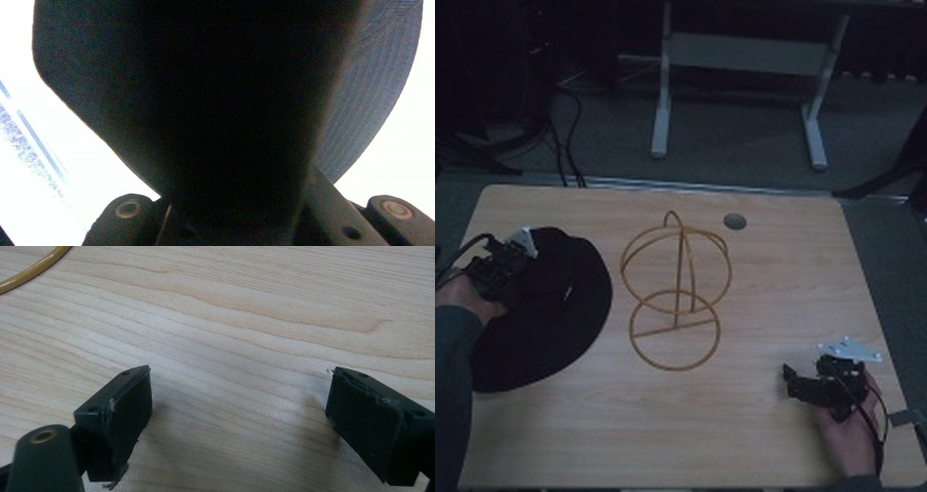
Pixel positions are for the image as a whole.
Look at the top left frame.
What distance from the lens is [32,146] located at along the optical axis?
2.810 ft

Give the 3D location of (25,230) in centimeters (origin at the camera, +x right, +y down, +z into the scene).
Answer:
(-79.6, 44.2, 91.6)

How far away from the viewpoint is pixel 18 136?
849 mm

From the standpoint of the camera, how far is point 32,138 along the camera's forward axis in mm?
846

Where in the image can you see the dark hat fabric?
(216,92)

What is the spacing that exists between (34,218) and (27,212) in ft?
0.124

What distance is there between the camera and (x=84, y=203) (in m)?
0.900

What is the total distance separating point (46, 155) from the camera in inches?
33.83

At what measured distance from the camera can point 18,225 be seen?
912 mm

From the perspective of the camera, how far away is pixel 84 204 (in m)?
0.902

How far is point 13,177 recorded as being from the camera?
89.0cm

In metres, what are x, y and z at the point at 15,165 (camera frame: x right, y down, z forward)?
(-0.807, 0.168, 0.879)
